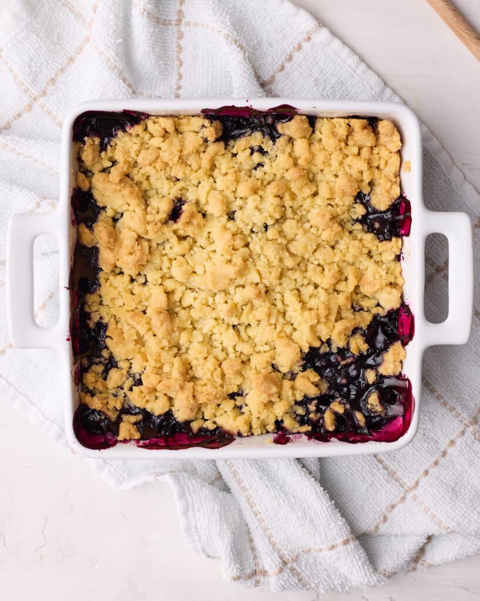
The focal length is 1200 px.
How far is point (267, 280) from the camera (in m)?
0.74
